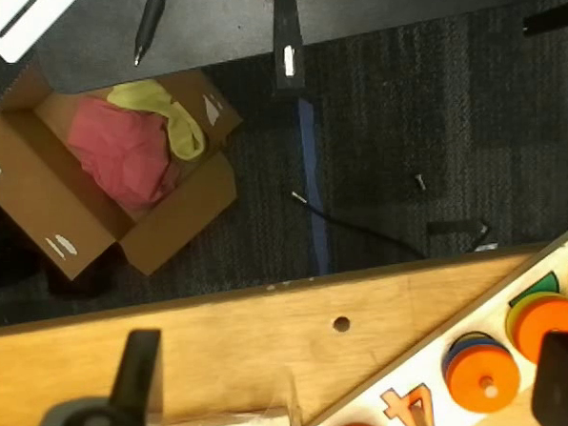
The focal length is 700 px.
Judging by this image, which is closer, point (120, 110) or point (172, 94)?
point (172, 94)

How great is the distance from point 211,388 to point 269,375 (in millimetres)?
35

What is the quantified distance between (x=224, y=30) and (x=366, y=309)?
225 mm

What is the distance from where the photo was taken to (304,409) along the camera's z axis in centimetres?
40.7

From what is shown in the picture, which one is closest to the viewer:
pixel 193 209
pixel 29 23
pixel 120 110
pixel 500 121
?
pixel 29 23

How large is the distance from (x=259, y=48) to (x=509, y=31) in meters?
0.856

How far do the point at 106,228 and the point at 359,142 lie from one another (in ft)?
1.554

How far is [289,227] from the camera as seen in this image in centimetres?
129.7

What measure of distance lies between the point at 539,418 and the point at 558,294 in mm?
233

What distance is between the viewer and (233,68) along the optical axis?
4.044 ft

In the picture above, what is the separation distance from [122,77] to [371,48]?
799mm

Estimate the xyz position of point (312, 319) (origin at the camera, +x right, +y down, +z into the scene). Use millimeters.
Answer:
(15, 61, 397)

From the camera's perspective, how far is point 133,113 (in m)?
1.190

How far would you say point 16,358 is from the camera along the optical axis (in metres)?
0.399

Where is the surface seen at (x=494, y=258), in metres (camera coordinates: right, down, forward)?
(0.114, 0.026, 0.393)

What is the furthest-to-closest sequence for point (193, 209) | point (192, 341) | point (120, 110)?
point (120, 110)
point (193, 209)
point (192, 341)

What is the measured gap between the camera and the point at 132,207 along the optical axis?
3.996ft

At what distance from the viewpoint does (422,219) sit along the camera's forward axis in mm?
1298

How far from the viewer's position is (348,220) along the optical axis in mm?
1296

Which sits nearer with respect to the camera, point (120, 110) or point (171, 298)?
point (120, 110)

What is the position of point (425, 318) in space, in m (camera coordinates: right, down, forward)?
(0.078, 0.060, 0.397)

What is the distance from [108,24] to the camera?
0.493 meters

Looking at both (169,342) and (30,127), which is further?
(30,127)
